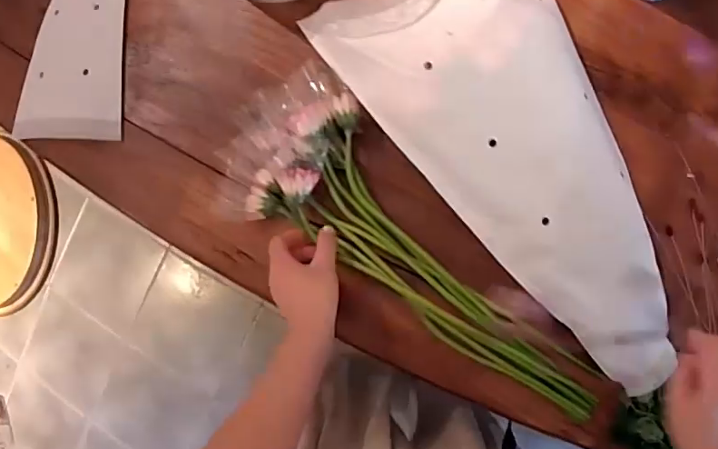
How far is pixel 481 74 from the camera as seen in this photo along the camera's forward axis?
0.552 metres

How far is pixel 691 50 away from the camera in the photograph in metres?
0.620

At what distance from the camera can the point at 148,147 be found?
2.230 feet

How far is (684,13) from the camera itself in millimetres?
626

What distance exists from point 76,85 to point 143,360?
1015 mm

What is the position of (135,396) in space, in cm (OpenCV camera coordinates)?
(-64.4, 51.3, 148.4)

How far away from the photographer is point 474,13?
545 millimetres

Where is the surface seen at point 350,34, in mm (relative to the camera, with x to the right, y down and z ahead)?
(-10, -208, 592)

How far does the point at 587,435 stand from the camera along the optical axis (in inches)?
23.80

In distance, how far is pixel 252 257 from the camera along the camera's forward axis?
646 mm

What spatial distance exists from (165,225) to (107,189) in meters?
0.100

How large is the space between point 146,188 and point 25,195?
1076 millimetres

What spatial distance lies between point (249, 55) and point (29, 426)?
1545 mm

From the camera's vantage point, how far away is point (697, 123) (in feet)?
2.021

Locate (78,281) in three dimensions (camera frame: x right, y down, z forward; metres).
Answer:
(-0.820, 0.188, 1.493)

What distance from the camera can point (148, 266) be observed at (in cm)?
145.7
